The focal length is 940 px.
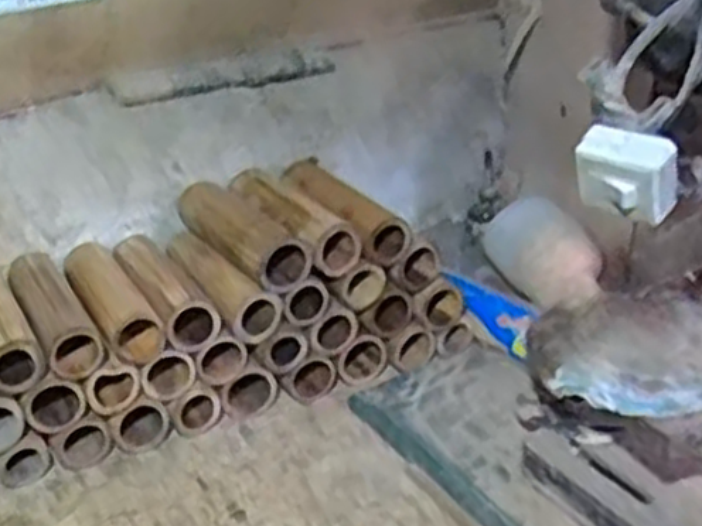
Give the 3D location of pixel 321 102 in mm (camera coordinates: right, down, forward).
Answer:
(-33, -180, 1056)

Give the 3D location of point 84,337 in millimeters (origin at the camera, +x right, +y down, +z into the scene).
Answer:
(-235, 66, 814)

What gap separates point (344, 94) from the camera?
3.500 ft

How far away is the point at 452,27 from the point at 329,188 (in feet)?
0.866

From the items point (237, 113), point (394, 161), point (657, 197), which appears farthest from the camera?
point (394, 161)

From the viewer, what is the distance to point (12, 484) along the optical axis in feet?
2.743

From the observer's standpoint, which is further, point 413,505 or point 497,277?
point 497,277

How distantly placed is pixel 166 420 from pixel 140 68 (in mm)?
379

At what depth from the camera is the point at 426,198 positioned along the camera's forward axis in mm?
1193

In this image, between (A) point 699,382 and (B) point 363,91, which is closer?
(A) point 699,382

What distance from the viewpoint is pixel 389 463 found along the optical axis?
2.917 feet

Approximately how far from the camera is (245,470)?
0.876m

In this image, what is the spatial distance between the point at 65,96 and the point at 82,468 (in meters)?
0.384

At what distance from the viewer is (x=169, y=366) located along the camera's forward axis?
0.897 metres

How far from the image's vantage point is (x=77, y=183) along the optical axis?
943 mm

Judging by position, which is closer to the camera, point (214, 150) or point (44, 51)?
point (44, 51)

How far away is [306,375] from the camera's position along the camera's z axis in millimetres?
974

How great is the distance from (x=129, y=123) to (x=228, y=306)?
0.739 ft

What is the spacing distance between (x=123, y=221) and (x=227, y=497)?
31.8 centimetres

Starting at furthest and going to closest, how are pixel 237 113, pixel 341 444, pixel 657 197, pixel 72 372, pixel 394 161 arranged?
pixel 394 161, pixel 237 113, pixel 341 444, pixel 72 372, pixel 657 197

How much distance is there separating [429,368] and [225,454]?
0.814ft

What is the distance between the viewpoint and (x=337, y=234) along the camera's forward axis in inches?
36.22

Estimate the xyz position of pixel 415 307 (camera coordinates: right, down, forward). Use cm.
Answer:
(6.7, 4.7, 101.5)
